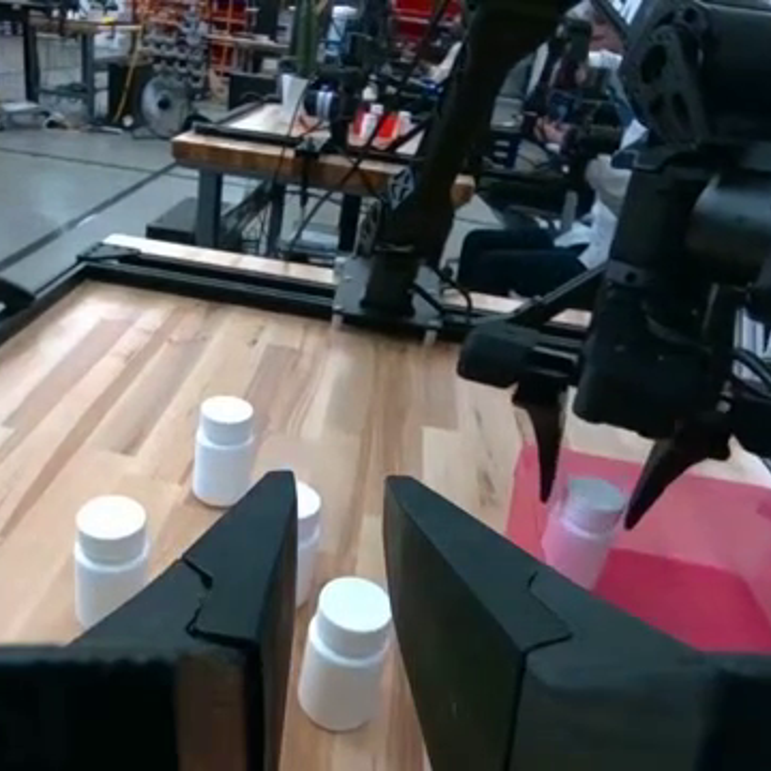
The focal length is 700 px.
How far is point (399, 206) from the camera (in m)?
0.718
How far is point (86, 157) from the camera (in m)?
4.935
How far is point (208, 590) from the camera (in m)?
0.070
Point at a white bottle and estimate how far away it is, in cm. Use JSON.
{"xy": [350, 624], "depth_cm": 31.8}
